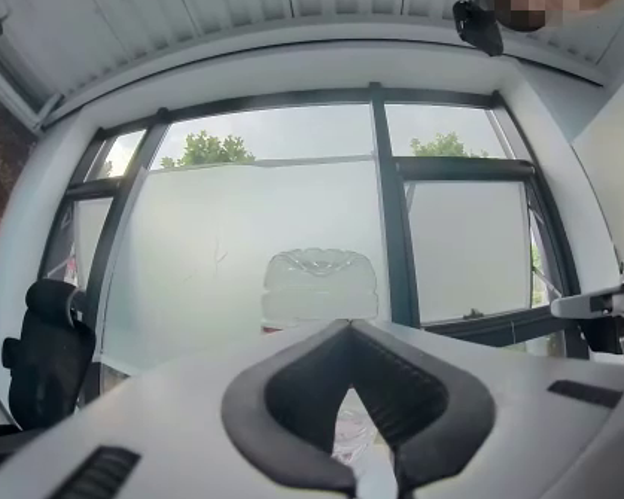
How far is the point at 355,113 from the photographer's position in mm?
1234

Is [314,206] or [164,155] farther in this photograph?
[164,155]

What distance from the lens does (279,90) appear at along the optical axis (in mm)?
1300

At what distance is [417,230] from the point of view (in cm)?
100.9

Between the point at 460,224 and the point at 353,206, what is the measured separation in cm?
56.5

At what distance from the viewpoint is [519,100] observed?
0.847 m

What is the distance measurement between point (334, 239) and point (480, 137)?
3.890 ft

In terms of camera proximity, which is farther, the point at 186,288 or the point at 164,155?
the point at 164,155

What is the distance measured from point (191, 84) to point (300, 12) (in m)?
0.892

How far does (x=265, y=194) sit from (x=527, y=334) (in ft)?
4.717

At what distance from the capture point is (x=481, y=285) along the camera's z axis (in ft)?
2.991

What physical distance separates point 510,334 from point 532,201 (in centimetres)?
76.1

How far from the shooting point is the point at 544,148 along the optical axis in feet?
2.490

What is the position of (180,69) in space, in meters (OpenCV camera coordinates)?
(-0.975, -1.202, 1.184)

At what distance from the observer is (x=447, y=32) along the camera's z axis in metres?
0.802

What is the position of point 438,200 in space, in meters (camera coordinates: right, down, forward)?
(0.652, -0.243, 1.022)

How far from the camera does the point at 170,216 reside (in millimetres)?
1244

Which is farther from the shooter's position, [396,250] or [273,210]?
[273,210]

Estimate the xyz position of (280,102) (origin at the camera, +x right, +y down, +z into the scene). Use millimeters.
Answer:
(-240, -985, 1326)

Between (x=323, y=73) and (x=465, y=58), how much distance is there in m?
0.920

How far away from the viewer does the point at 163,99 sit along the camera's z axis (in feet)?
4.499
